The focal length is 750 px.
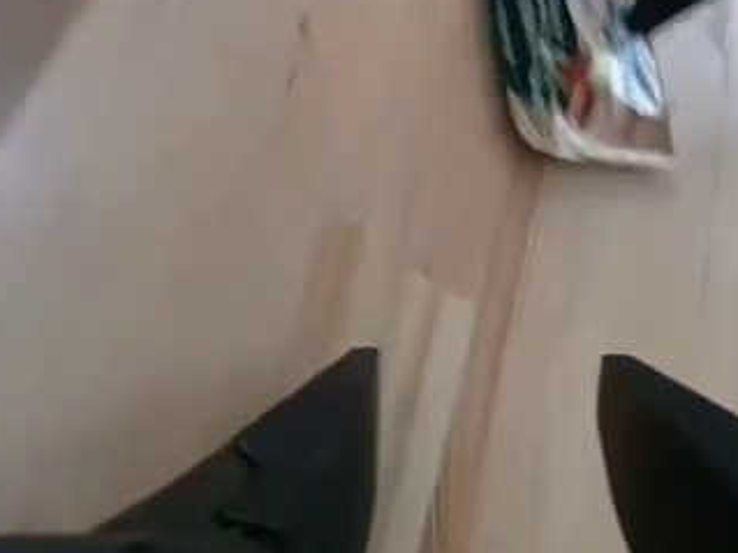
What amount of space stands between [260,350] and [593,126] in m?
0.109

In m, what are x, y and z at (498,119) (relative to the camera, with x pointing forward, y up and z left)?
(0.167, 0.036, -0.030)

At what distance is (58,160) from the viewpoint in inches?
4.10

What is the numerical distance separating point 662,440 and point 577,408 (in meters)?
0.090

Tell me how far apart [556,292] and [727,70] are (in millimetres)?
145

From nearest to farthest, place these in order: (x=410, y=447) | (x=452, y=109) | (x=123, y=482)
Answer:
1. (x=123, y=482)
2. (x=410, y=447)
3. (x=452, y=109)

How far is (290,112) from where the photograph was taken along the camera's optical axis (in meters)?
0.130

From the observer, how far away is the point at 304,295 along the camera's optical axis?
126 mm

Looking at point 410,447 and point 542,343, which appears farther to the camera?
point 542,343

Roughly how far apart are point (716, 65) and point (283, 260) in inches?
7.80

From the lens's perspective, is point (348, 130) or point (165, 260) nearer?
point (165, 260)

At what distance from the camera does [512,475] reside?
0.152 meters

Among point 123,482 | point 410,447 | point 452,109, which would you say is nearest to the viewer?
point 123,482

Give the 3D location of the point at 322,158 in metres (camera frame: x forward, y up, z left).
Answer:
(0.133, 0.021, 0.008)

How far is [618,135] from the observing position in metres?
0.192

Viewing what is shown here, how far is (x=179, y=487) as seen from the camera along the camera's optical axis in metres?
0.067

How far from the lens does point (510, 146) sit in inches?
6.62

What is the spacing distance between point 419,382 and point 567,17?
0.336 ft

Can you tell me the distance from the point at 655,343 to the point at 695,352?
0.069 ft

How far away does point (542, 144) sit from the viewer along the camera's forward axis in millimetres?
172

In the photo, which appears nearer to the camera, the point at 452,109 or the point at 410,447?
the point at 410,447

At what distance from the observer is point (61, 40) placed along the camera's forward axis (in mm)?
107

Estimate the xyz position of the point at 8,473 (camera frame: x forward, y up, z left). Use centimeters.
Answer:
(9.5, -2.4, 4.3)
